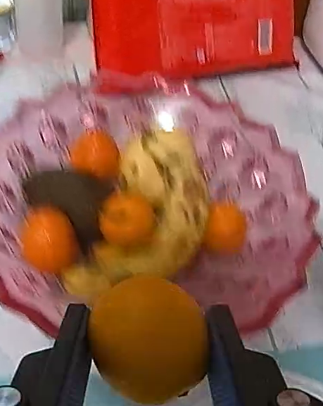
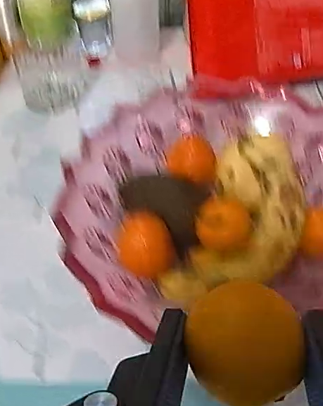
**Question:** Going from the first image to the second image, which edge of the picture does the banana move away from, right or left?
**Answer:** left

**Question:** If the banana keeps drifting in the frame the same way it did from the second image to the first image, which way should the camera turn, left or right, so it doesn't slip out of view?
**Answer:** left

